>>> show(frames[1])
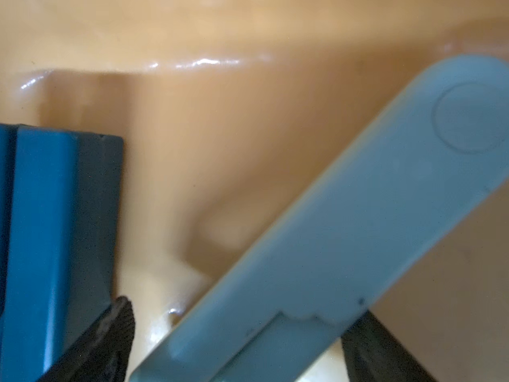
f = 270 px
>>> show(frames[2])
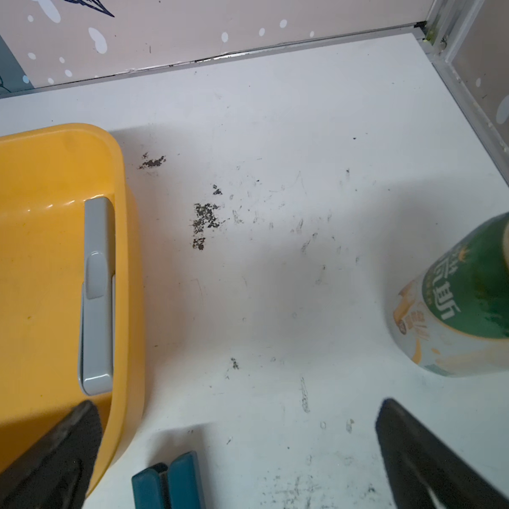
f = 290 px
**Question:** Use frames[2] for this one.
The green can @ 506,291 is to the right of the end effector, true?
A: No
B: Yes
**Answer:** B: Yes

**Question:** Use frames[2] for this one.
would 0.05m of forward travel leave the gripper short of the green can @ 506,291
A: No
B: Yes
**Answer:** A: No

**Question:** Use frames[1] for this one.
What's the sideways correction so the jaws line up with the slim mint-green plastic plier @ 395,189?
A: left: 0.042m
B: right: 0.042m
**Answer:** B: right: 0.042m

